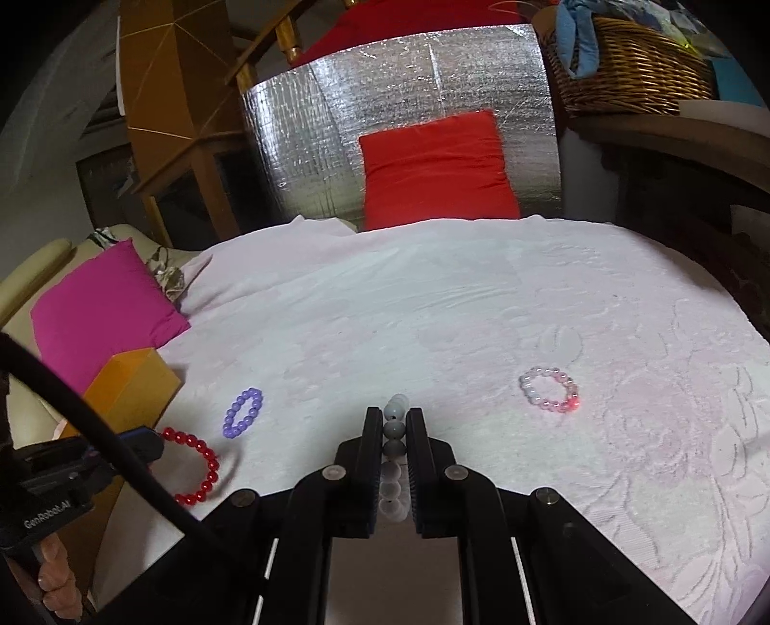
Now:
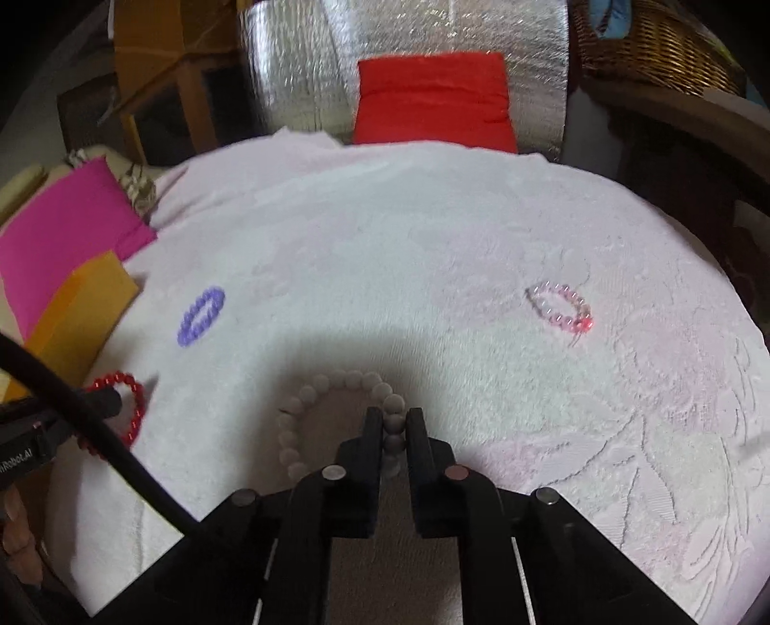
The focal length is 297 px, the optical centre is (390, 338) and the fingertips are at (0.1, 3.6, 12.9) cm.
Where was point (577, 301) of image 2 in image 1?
[566, 381]
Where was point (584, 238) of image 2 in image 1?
[579, 308]
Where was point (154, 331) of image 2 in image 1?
[200, 424]
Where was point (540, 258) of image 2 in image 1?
[534, 342]
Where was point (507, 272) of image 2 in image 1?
[503, 363]
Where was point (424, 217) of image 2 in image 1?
[429, 314]
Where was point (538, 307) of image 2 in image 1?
[529, 395]
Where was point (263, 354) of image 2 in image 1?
[300, 453]
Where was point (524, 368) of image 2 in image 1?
[513, 454]
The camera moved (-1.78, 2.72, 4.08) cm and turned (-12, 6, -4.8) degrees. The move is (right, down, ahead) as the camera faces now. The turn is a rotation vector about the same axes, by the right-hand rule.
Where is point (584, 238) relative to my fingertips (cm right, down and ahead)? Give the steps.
Same point in image 1: (579, 308)
Lens distortion: too large to triangulate
Estimated depth ≈ 24.4 cm
Right of the camera ≈ 20.0 cm
Down from the camera ≈ -10.3 cm
From the fingertips = (right, down, depth) - fingertips = (20.0, -10.3, 24.4) - (0.1, 3.6, 12.9) = (19.9, -13.9, 11.5) cm
If I closed now, would that point be between the fingertips? no
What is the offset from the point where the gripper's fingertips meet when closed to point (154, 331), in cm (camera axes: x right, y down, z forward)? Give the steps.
Same point in image 1: (200, 424)
Lens distortion: too large to triangulate
Estimated depth ≈ 21.4 cm
Right of the camera ≈ -22.2 cm
Down from the camera ≈ -0.6 cm
From the fingertips = (right, down, depth) - fingertips = (-22.2, -0.6, 21.4) - (0.1, 3.6, 12.9) = (-22.3, -4.2, 8.5) cm
If I closed now, would that point be between the fingertips? no
